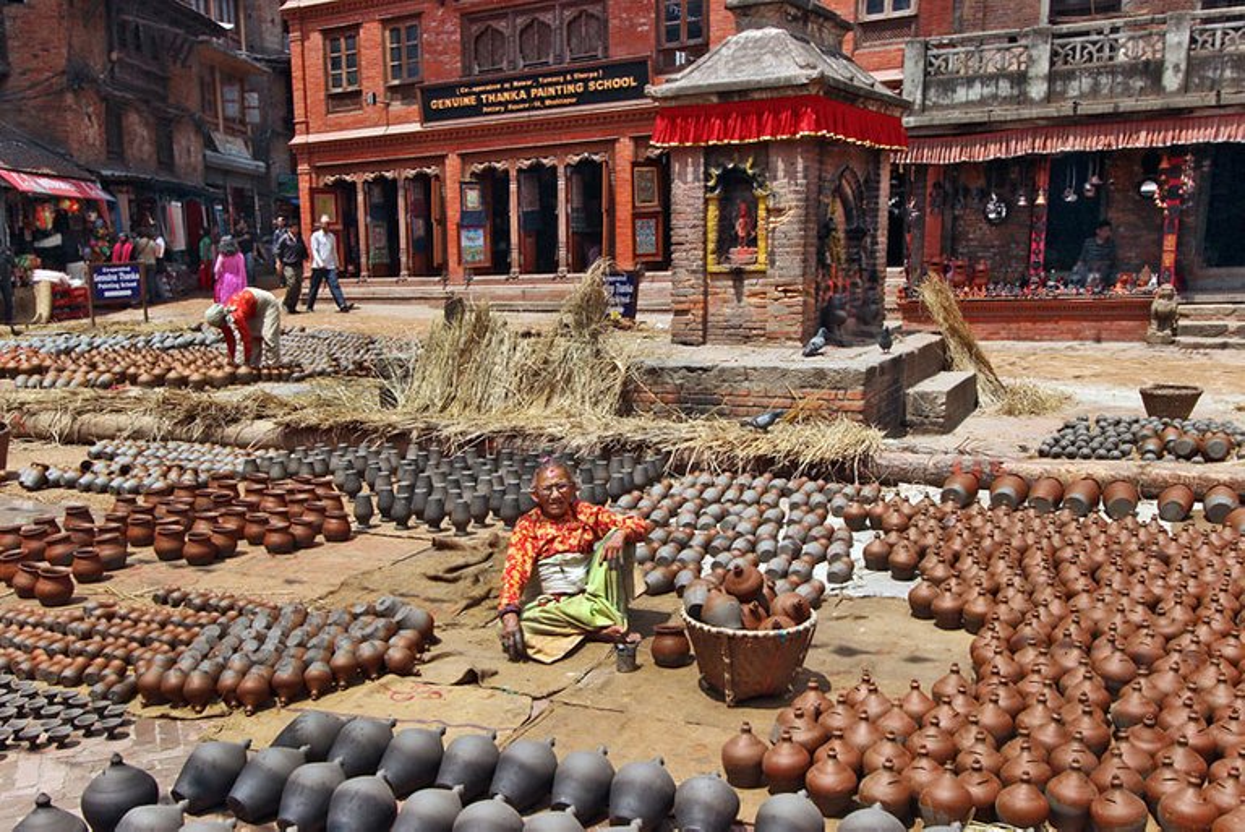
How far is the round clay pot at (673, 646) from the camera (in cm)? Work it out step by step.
Edge pixels: (670, 623), (670, 668)
True span ≈ 21.8 cm
Apparent span = 668 - 623 = 45 px
Focal length ≈ 1040 px
Depth = focal length × true span / apparent span = 1040 × 21.8 / 45 = 503.8 cm
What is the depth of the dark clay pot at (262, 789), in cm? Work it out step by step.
Edge pixels: (285, 746), (244, 821)
True span ≈ 30.0 cm
Apparent span = √((285 - 244)² + (821 - 746)²) = 85 px
Depth = focal length × true span / apparent span = 1040 × 30.0 / 85 = 367.1 cm
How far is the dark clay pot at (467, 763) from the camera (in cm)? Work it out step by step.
Edge pixels: (487, 733), (464, 803)
True span ≈ 26.7 cm
Apparent span = √((487 - 464)² + (803 - 733)²) = 74 px
Depth = focal length × true span / apparent span = 1040 × 26.7 / 74 = 375.2 cm
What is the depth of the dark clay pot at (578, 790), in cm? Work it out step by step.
Edge pixels: (582, 749), (582, 822)
True span ≈ 25.3 cm
Apparent span = 822 - 749 = 73 px
Depth = focal length × true span / apparent span = 1040 × 25.3 / 73 = 360.4 cm
